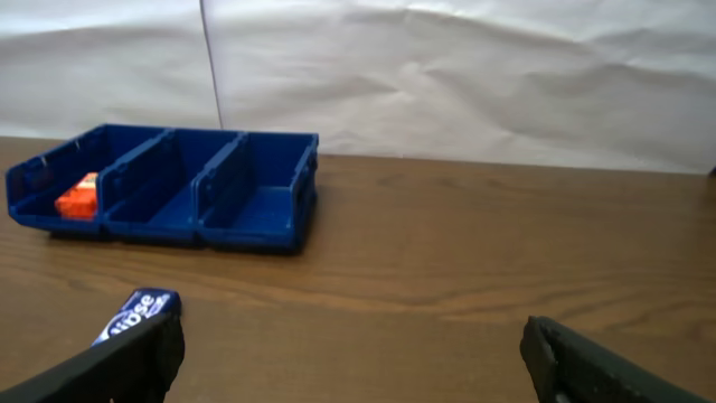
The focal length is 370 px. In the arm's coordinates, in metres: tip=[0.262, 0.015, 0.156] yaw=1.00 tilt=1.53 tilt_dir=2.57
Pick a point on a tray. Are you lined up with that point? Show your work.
Tray: pixel (257, 141)
Going straight down, the gripper lands: below the image
Offset right in the image ≈ -0.132 m
Offset up in the image ≈ 0.382 m
Image right, in the arm's axes = (cos(yaw), sin(yaw)) = (cos(1.00), sin(1.00)) = (0.540, 0.841)
Image up, in the arm's axes = (-sin(yaw), cos(yaw)) = (-0.841, 0.540)
Move = offset right * image right + offset up * image up = -0.132 * (0.540, 0.841) + 0.382 * (-0.841, 0.540) = (-0.393, 0.095) m
Goal = tip + move = (0.262, 0.015) + (-0.393, 0.095) = (-0.131, 0.110) m
Length of the move = sqrt((-0.393)^2 + 0.095^2) = 0.404 m
Lined up (within 0.02 m)? 0.404 >= 0.02, so no
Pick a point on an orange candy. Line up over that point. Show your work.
Orange candy: pixel (77, 196)
Going straight down, the gripper lands: below the image
Offset right in the image ≈ -0.307 m
Offset up in the image ≈ 0.271 m
Image right, in the arm's axes = (cos(yaw), sin(yaw)) = (cos(1.00), sin(1.00)) = (0.540, 0.841)
Image up, in the arm's axes = (-sin(yaw), cos(yaw)) = (-0.841, 0.540)
Move = offset right * image right + offset up * image up = -0.307 * (0.540, 0.841) + 0.271 * (-0.841, 0.540) = (-0.394, -0.112) m
Goal = tip + move = (0.262, 0.015) + (-0.394, -0.112) = (-0.132, -0.097) m
Length of the move = sqrt((-0.394)^2 + (-0.112)^2) = 0.410 m
Lined up already (within 0.02 m)? 0.410 >= 0.02, so no
